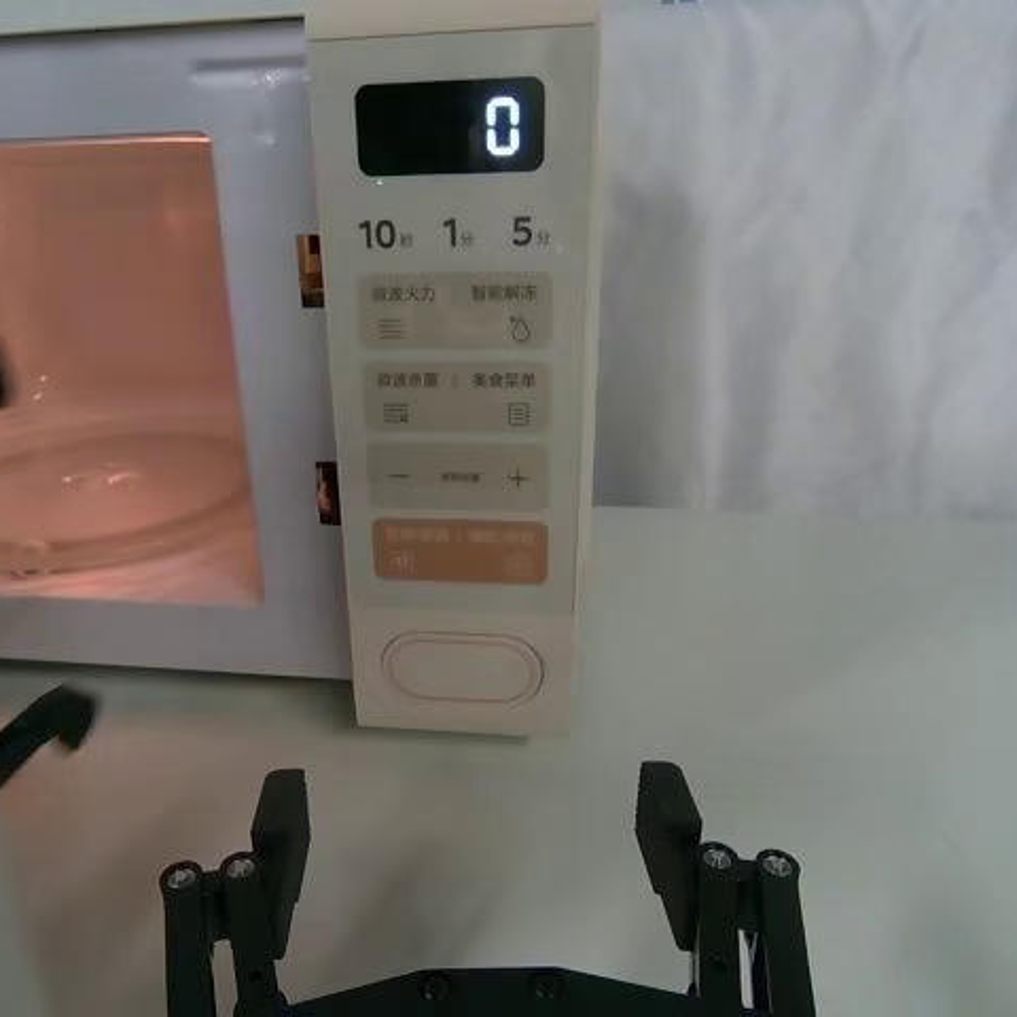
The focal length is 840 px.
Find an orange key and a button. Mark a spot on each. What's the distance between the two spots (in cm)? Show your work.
Orange key: at (460, 554), depth ≈ 28.1 cm
Button: at (465, 670), depth ≈ 29.8 cm
Difference in the image plane ≈ 4.2 cm
Depth difference = 29.8 - 28.1 = 1.7 cm
Straight-line distance = sqrt(difference in the image plane^2 + depth difference^2) = sqrt(4.2^2 + 1.7^2) = 4.5 cm
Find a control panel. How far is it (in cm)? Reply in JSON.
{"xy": [452, 382], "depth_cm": 25.8}
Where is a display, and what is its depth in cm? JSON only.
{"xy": [448, 128], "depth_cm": 23.1}
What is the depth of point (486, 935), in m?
0.245
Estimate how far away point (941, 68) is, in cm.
49.5
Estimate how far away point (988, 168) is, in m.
0.508
